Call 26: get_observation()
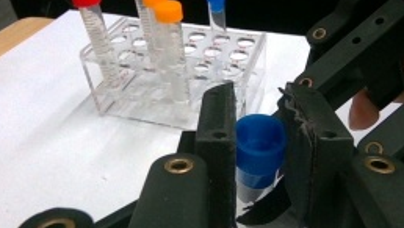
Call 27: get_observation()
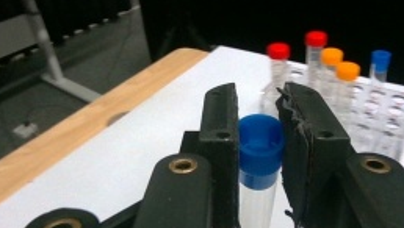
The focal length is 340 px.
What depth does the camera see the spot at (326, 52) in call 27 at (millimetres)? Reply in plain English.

The depth is 343 millimeters.

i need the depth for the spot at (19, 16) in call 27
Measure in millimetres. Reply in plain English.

Close to 1601 millimeters.

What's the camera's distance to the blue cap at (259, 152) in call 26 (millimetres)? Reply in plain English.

About 88 millimeters.

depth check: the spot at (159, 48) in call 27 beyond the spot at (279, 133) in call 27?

yes

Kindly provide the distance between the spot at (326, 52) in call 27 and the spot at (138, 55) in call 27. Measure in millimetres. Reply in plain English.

Estimated: 1805 millimeters.

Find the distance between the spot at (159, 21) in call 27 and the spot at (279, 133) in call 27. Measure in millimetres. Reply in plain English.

About 1499 millimeters.

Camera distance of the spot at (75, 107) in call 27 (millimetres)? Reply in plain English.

It's roughly 1643 millimeters from the lens.

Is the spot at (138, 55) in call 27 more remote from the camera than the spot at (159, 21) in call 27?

yes

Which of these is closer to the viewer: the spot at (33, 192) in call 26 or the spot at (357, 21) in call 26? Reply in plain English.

I'd say the spot at (357, 21) in call 26.

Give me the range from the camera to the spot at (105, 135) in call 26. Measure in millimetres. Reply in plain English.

Close to 330 millimeters.

